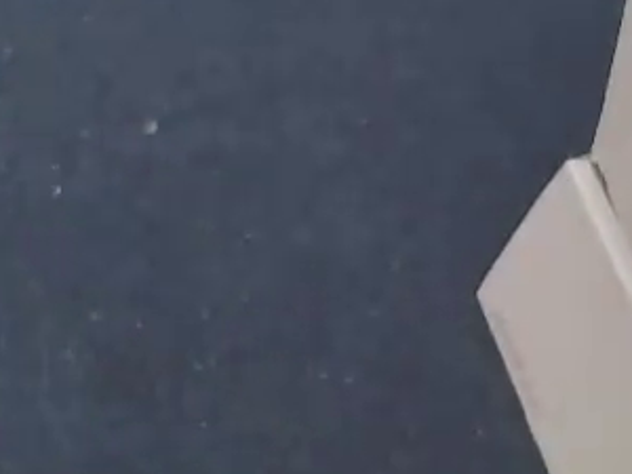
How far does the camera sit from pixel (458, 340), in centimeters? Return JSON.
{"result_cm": 34.4}
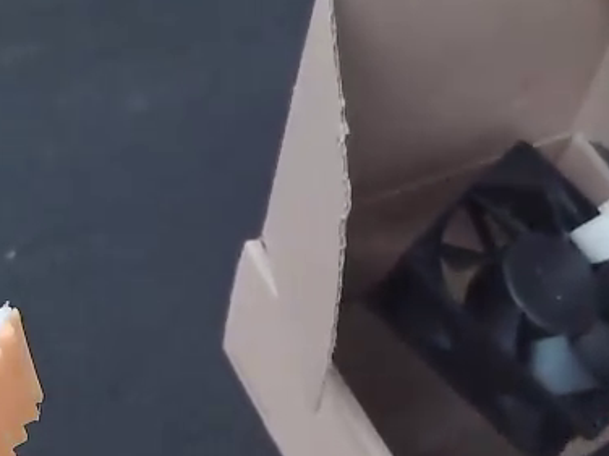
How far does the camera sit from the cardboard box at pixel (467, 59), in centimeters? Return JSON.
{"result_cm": 33.2}
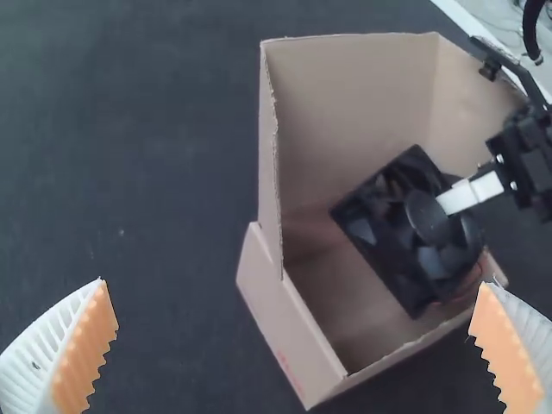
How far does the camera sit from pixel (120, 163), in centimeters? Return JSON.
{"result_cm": 44.9}
